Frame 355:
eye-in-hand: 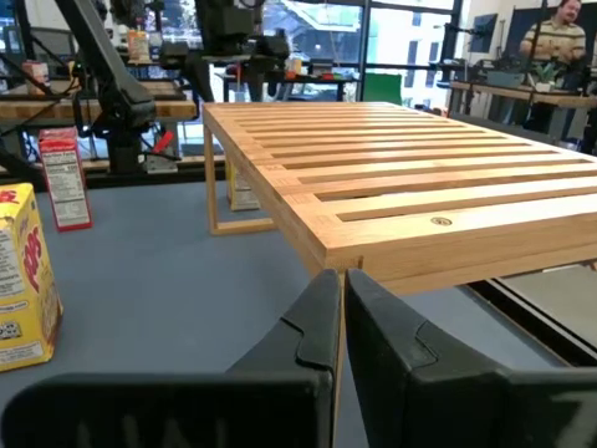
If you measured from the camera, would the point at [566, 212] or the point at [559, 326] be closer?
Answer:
the point at [566, 212]
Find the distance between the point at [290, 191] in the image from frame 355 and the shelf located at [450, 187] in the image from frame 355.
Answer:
approximately 81 millimeters
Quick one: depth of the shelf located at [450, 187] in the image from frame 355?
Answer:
approximately 198 millimeters
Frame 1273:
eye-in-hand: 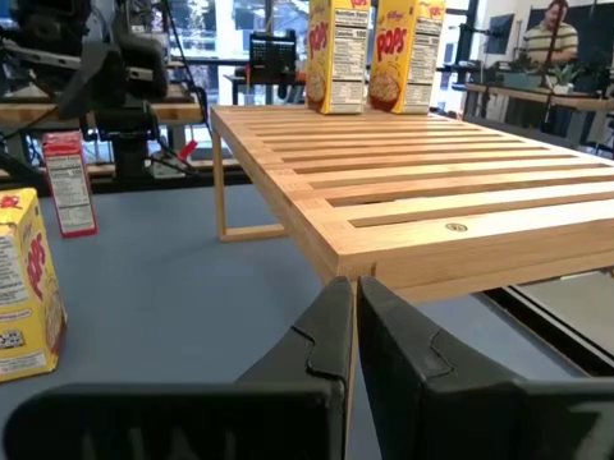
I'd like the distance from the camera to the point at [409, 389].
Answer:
approximately 62 millimeters
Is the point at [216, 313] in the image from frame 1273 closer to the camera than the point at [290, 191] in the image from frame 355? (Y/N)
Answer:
N
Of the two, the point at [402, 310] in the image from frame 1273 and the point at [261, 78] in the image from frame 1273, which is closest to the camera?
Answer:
the point at [402, 310] in the image from frame 1273
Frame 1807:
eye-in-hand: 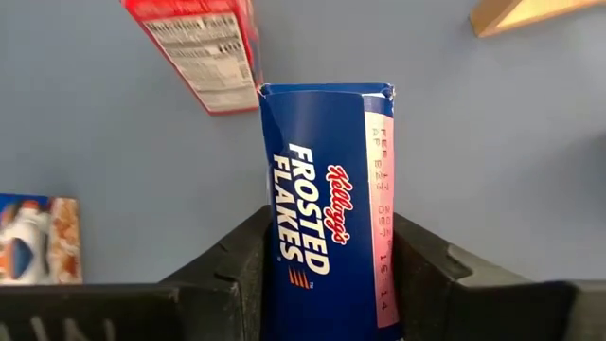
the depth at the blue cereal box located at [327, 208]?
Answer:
approximately 76 millimeters
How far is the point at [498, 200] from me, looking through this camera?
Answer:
approximately 211 millimeters
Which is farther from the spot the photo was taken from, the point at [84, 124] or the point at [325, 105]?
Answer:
the point at [84, 124]
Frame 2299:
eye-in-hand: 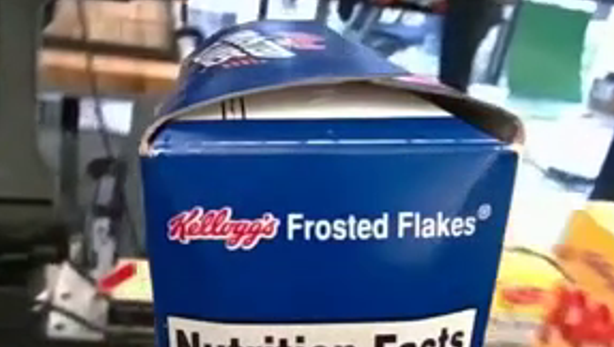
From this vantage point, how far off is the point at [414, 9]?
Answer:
approximately 4692 millimeters
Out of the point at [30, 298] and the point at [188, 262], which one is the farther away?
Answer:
the point at [30, 298]
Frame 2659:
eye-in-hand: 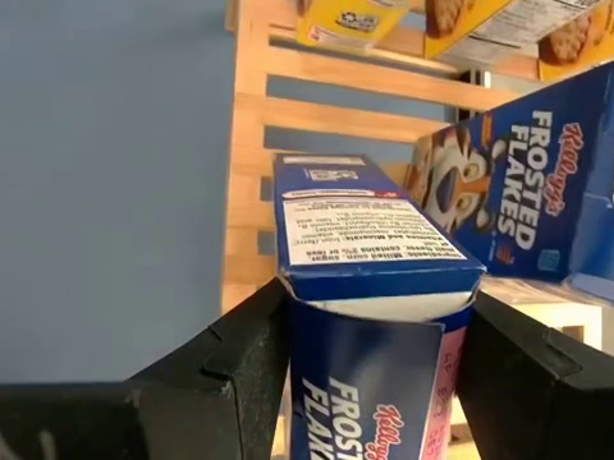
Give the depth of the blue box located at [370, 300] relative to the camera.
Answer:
approximately 80 millimeters
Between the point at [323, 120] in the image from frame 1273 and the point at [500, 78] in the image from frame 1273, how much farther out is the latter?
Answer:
approximately 2318 millimeters
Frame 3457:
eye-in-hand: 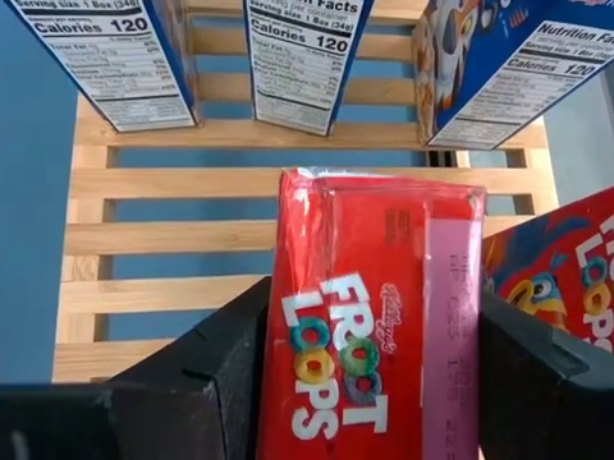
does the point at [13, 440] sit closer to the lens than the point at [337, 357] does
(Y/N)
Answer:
Y
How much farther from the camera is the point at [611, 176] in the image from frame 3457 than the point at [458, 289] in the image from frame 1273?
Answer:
1184 millimeters
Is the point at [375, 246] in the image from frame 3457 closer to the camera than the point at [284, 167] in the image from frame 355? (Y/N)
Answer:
Y
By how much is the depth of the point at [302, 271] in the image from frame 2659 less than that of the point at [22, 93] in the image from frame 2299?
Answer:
485 millimeters
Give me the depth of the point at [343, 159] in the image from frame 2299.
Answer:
approximately 69 millimeters
